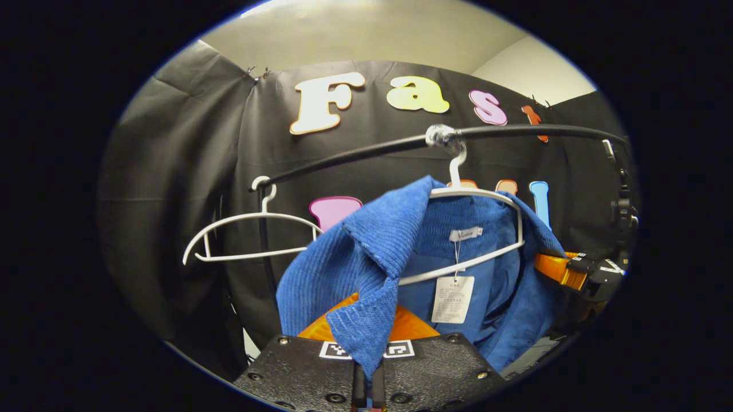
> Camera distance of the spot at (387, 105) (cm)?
approximately 53.1 centimetres
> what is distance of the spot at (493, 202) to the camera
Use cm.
approximately 21.0 centimetres
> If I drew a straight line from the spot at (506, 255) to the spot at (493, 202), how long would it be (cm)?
approximately 9.3 centimetres
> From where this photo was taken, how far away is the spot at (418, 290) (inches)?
approximately 7.4 inches
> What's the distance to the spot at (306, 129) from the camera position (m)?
approximately 0.523 metres
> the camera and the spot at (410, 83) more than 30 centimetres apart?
yes
